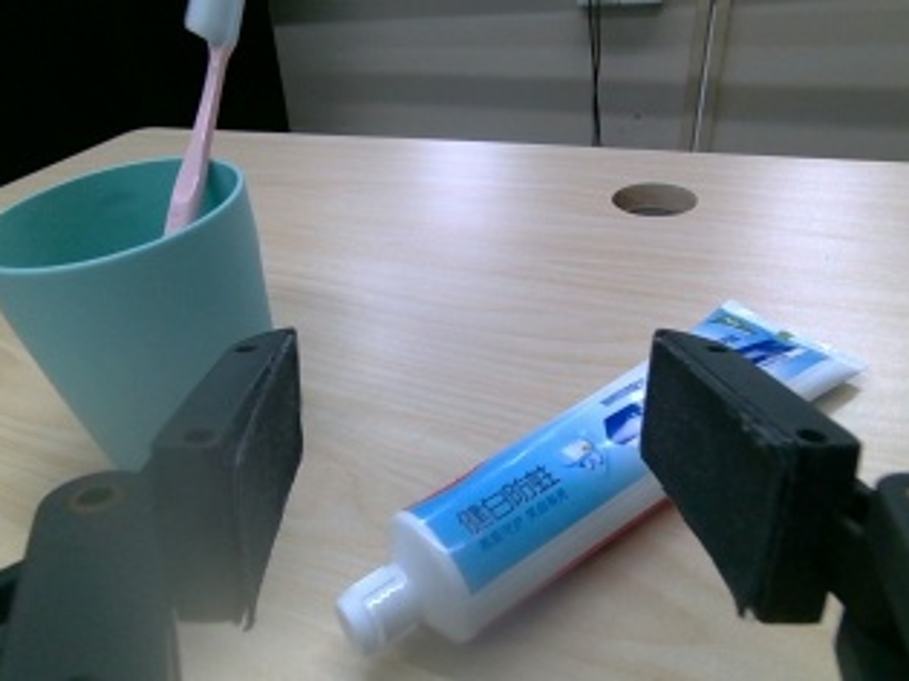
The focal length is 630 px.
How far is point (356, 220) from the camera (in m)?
0.410
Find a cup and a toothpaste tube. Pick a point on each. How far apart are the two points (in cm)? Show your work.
Cup: at (128, 301), depth ≈ 17.6 cm
Toothpaste tube: at (497, 535), depth ≈ 16.2 cm
Offset across the image ≈ 11.9 cm
Depth offset = 17.6 − 16.2 = 1.4 cm
Straight-line distance = √(offset across the image² + depth offset²) = √(11.9² + 1.4²) = 12.0 cm
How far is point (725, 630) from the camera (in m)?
0.168
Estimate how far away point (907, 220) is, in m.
0.330
